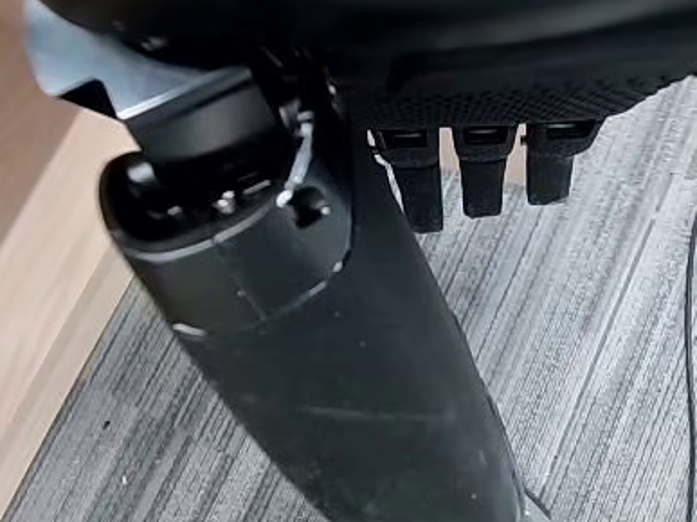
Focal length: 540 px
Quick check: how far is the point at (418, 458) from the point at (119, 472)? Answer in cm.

56.7

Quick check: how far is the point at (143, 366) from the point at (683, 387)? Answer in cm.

56.1

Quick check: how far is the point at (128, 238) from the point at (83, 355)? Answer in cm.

57.6

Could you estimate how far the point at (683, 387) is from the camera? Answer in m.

0.510

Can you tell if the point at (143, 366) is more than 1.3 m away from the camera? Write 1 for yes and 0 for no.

0

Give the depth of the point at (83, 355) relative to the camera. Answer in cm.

59.3

